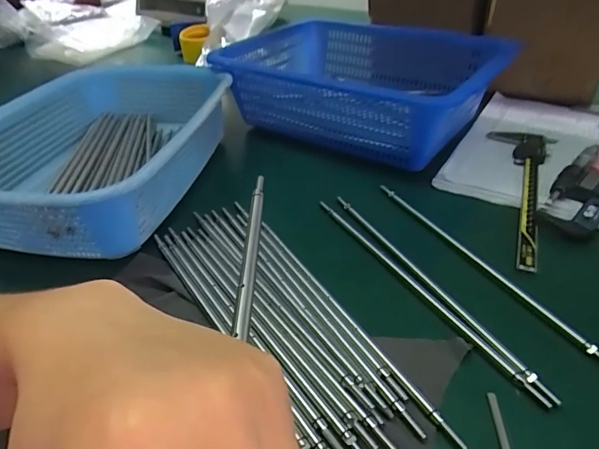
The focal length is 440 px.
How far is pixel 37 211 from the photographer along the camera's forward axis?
36.3 centimetres

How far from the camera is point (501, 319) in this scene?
367 mm

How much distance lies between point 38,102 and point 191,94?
7.36 inches

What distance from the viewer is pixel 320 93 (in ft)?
1.779

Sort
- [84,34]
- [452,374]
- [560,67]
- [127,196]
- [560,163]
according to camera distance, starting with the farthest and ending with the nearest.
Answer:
[84,34] → [560,67] → [560,163] → [127,196] → [452,374]

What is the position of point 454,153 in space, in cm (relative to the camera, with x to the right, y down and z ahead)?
(19.6, -8.9, 55.5)

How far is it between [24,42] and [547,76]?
37.47 inches

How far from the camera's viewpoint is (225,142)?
25.26 inches

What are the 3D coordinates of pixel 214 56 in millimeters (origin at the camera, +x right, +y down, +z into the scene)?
(-112, -221, 579)

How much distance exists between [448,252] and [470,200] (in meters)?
0.091

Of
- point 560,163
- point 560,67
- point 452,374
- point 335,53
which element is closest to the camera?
point 452,374

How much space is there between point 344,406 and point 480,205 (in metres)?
0.284

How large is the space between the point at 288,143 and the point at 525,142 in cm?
30.2

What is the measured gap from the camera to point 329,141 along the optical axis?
571 mm

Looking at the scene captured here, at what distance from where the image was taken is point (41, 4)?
3.083 ft

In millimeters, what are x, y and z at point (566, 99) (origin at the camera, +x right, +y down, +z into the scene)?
(390, -182, 645)

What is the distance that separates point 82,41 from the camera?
85.5cm

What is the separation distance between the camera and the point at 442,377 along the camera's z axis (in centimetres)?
30.9

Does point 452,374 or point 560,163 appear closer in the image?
point 452,374

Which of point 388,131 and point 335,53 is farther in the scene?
point 335,53

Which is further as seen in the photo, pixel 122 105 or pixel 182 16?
pixel 182 16

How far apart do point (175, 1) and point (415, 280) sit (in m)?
0.824

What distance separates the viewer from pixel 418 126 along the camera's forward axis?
496 millimetres
